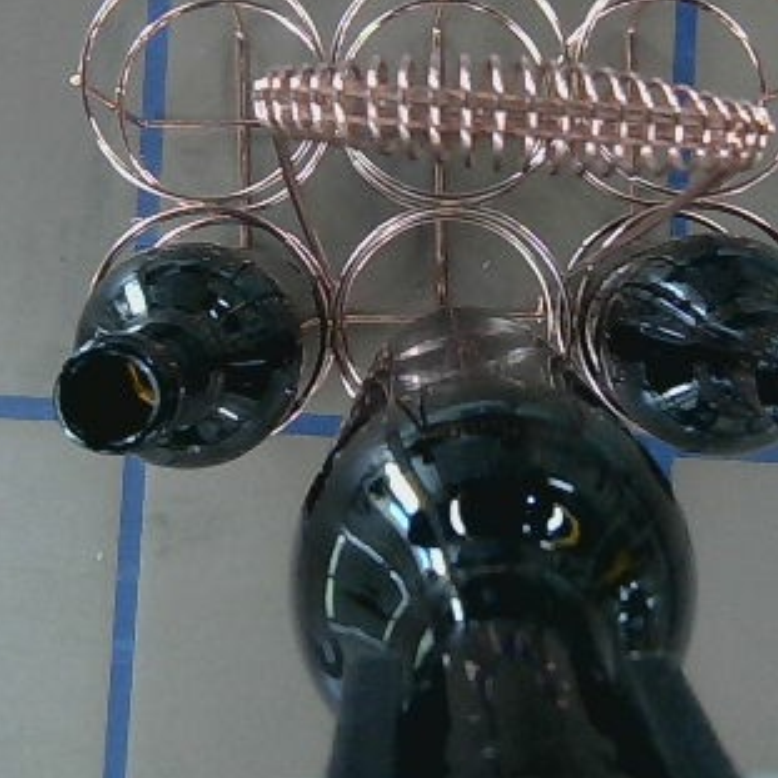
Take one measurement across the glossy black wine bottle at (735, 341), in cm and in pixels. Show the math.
True size ≈ 6.6 cm
Edges: (735, 238), (735, 451)
Size in the image = 451 - 238 = 213 px
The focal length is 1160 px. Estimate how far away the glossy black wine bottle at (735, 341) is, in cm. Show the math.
Depth = focal length × true size / size in the image = 1160 × 6.6 / 213 = 35.9 cm
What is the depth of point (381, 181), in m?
0.512
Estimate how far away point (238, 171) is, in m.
0.517
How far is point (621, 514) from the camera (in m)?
0.209
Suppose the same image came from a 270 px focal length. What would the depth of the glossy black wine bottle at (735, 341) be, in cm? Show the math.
Depth = focal length × true size / size in the image = 270 × 6.6 / 213 = 8.4 cm
